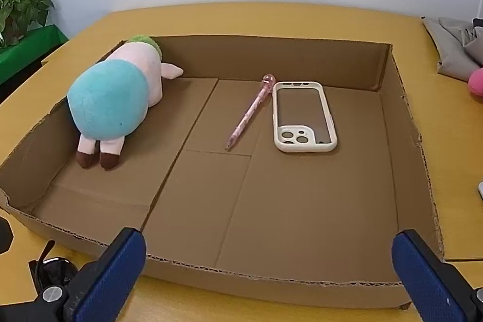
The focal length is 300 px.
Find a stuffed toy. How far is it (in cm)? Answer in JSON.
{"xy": [108, 100], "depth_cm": 30.6}
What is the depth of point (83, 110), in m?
0.30
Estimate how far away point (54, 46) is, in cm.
102.2
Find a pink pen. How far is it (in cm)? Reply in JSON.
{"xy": [268, 80], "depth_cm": 44.3}
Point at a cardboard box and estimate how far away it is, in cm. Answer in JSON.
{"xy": [260, 221], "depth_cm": 28.2}
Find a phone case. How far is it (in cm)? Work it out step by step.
Location: (303, 126)
Endpoints: (273, 117), (331, 116)
Apparent size = √((331 - 273)² + (117 - 116)²) = 58 px
Physical size ≈ 7.6 cm
Depth = focal length × physical size / apparent size = 300 × 7.6 / 58 = 39.3 cm
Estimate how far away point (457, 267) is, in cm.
23.2
